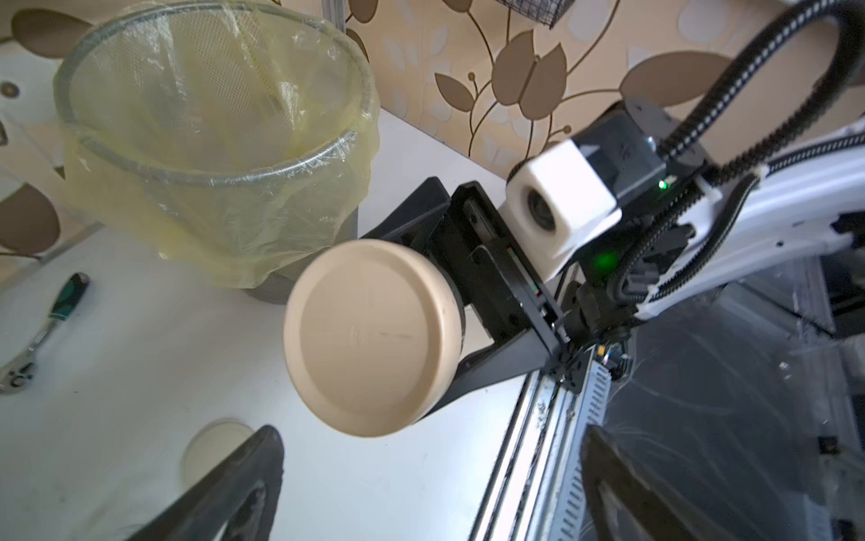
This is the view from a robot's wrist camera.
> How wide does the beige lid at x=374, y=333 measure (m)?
0.079 m
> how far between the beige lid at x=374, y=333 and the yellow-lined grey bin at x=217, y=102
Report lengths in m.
0.430 m
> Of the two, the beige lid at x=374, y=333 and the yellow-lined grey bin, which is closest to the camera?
the beige lid
